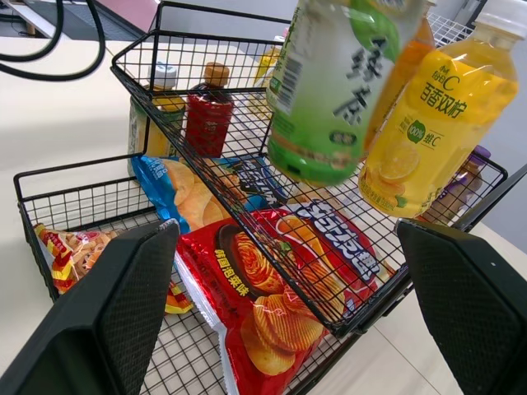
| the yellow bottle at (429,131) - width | 6.0 cm |
